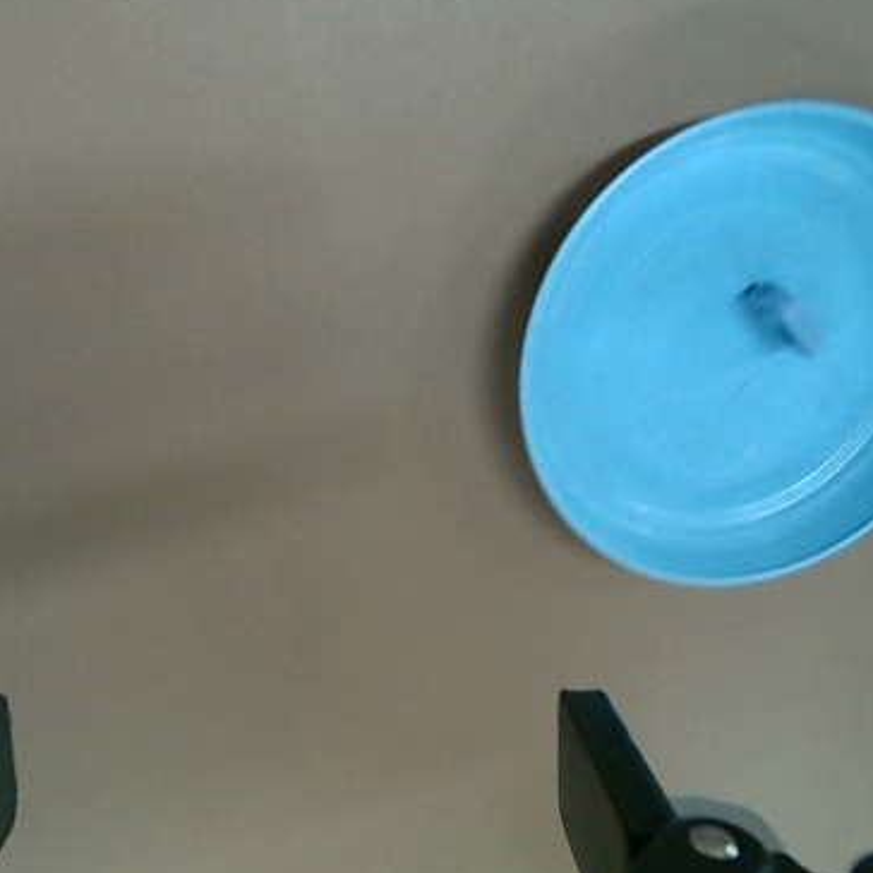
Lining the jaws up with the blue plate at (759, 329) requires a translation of 18.3 cm right and 5.1 cm up.
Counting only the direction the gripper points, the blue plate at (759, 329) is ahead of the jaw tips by 22.2 cm.
